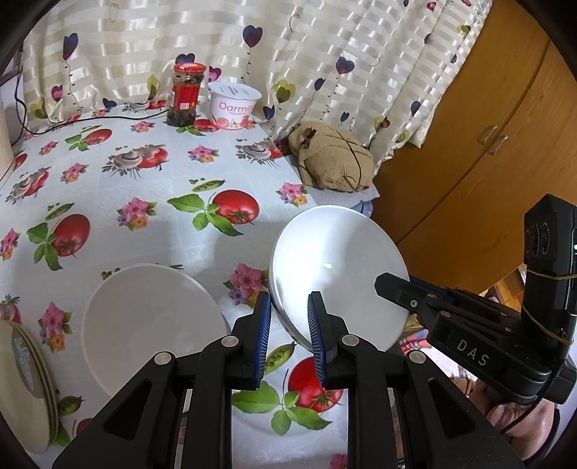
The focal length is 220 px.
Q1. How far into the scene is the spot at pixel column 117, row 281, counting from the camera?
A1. 5.1 inches

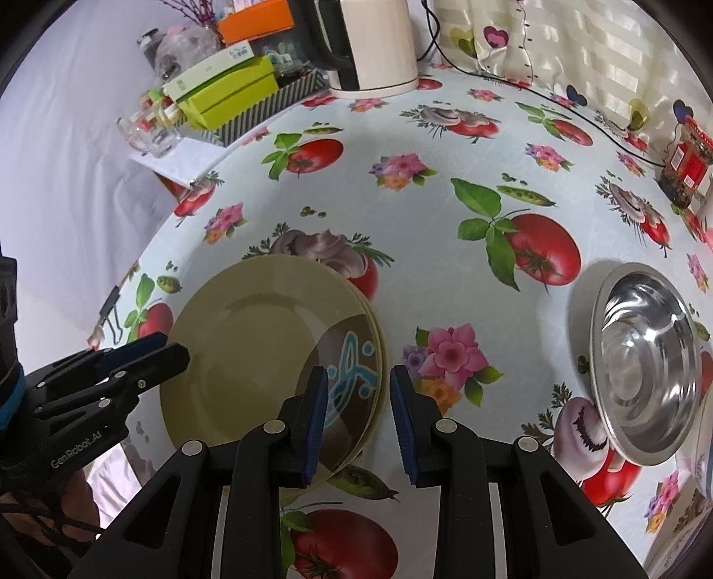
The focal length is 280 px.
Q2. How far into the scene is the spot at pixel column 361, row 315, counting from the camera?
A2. 5.5 inches

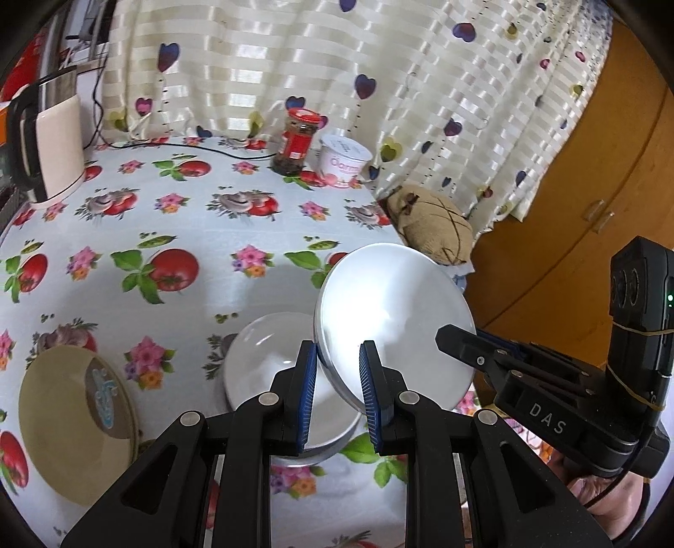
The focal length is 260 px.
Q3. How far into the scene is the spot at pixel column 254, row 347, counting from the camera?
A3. 7.3 inches

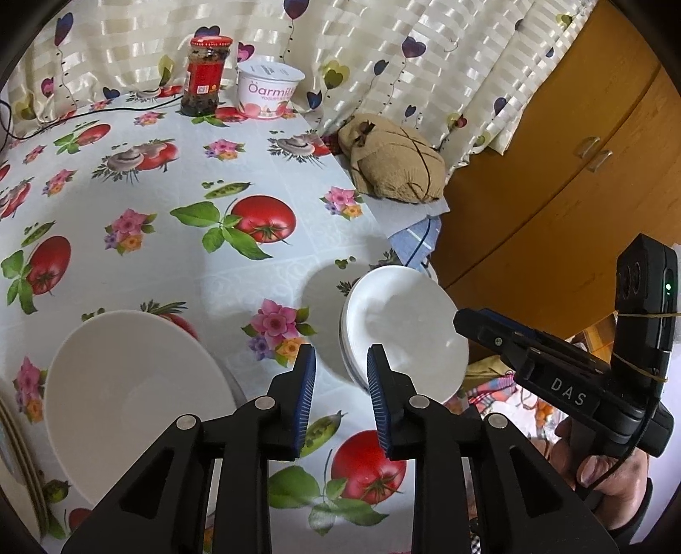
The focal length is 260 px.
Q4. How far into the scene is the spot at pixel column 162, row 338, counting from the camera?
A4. 4.3 inches

